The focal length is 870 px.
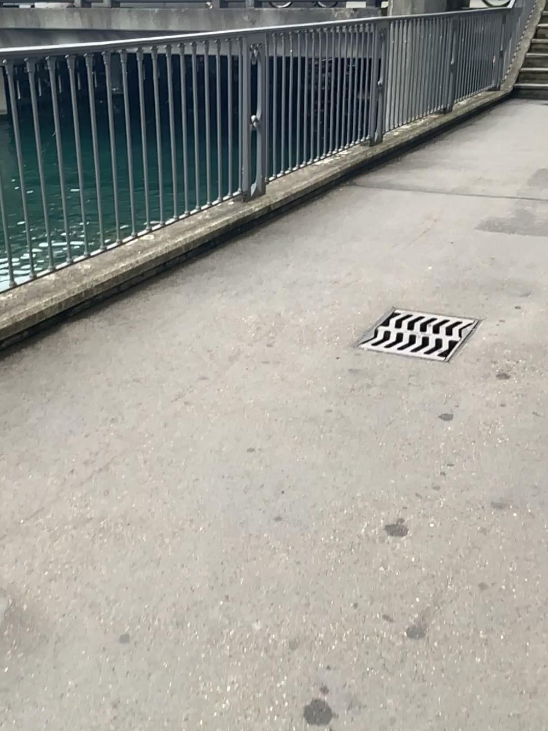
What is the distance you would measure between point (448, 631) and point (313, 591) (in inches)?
12.8

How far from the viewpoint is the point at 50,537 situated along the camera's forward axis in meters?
2.30

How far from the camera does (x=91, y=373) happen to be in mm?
3316

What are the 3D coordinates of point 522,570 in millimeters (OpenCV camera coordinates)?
(606, 501, 2190)

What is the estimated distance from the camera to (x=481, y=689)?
182 centimetres

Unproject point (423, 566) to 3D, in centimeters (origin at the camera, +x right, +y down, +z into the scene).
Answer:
(37, 50, 220)

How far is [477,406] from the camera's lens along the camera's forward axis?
10.1 feet

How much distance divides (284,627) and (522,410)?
1.41 m

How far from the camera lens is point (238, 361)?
11.3 feet

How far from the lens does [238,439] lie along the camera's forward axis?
283cm

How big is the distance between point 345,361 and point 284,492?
1036 mm

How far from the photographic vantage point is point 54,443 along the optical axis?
279cm

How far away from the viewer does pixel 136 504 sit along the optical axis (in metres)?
2.46

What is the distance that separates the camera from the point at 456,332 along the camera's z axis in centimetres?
376

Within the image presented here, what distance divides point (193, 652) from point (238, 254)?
3.18m

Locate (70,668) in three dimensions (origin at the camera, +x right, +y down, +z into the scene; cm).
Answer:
(-43, 64, 186)
